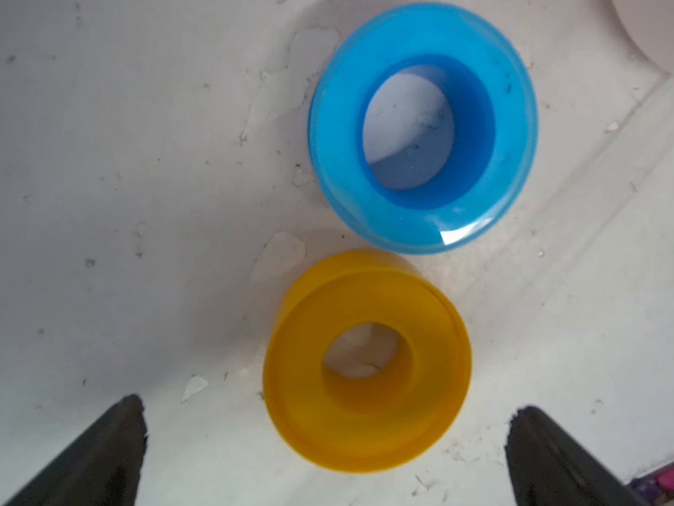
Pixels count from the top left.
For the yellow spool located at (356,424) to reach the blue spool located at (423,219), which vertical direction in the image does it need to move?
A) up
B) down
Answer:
A
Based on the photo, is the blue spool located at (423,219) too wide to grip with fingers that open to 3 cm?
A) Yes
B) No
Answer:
A
